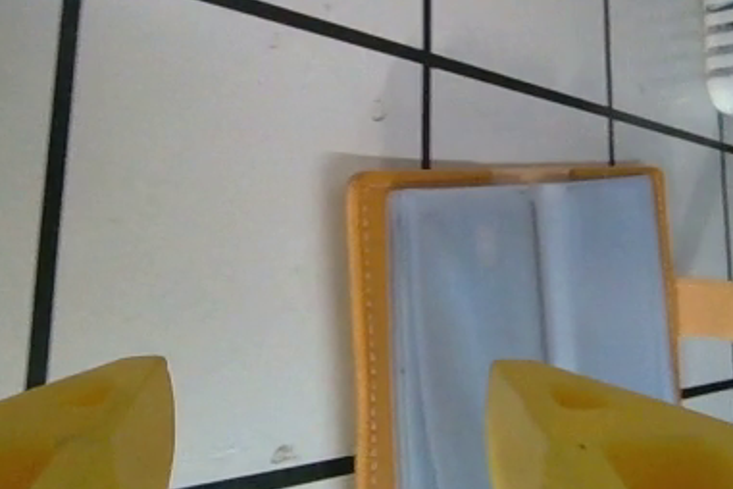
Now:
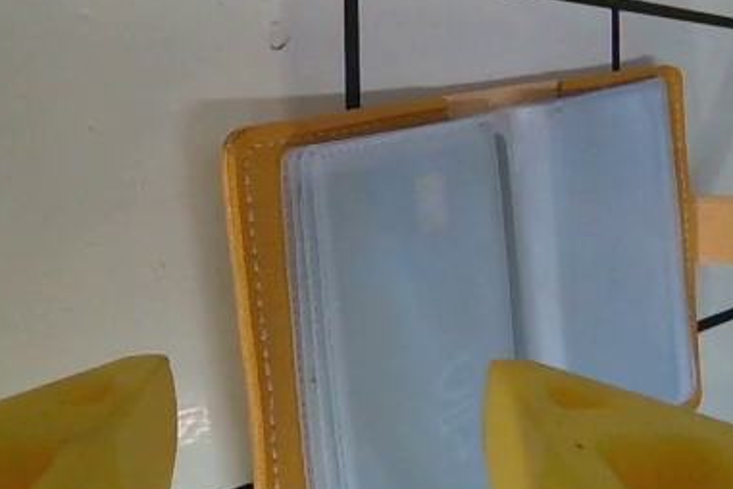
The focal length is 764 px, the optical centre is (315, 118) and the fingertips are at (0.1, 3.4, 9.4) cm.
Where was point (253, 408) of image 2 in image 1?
[360, 387]
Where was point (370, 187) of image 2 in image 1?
[445, 226]
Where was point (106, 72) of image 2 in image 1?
[271, 123]
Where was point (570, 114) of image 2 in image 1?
[582, 193]
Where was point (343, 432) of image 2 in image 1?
[422, 416]
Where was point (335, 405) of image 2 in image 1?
[418, 391]
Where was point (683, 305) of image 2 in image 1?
[669, 363]
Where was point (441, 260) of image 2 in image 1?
[492, 291]
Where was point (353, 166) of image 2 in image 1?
[434, 209]
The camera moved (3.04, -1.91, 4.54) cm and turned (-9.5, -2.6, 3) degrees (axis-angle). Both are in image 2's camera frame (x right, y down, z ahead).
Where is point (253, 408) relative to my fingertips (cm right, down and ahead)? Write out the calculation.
In image 1: (360, 387)
Lens distortion: small
Without the rotation = (360, 387) rotated by (9.5, 2.6, -3) degrees = (403, 249)
Parallax in y = 249 - 408 = -159 px
Pixels from centre = 249 - 118 = 131 px
Depth = (focal length * move down - pixels from centre * move ahead) / parallax = (764 * (-1.91) - 131 * 4.54) / (-159) = (-1459.24 - 594.74) / (-159) = -2053.98 / (-159) = 12.9 cm
Right of the camera = (x - centre x) * depth / focal length = (253 - 315) * 12.9 / 764 = -1.0 cm
Down from the camera = (y - centre y) * depth / focal length = (408 - 118) * 12.9 / 764 = 4.9 cm
Offset = (right, down, depth) - fingertips = (-1.0, 4.9, 12.9) - (0.1, 3.4, 9.4) = (-1.1, 1.5, 3.5) cm
Between the fingers? no
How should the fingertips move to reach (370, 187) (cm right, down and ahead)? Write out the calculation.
In image 1: (445, 226)
Lens distortion: small
Without the rotation = (445, 226) rotated by (9.5, 2.6, -3) degrees = (482, 91)
Parallax in x = 482 - 370 = 112 px
Pixels from centre = 482 - 315 = 167 px
Depth = (focal length * move right - pixels from centre * move ahead) / parallax = (764 * 3.04 - 167 * 4.54) / 112 = (2322.56 - 758.18) / 112 = 1564.38 / 112 = 14.0 cm
Right of the camera = (x - centre x) * depth / focal length = (370 - 315) * 14.0 / 764 = 1.0 cm
Down from the camera = (y - centre y) * depth / focal length = (187 - 118) * 14.0 / 764 = 1.3 cm
Offset = (right, down, depth) - fingertips = (1.0, 1.3, 14.0) - (0.1, 3.4, 9.4) = (0.9, -2.1, 4.6) cm
Between the fingers? no
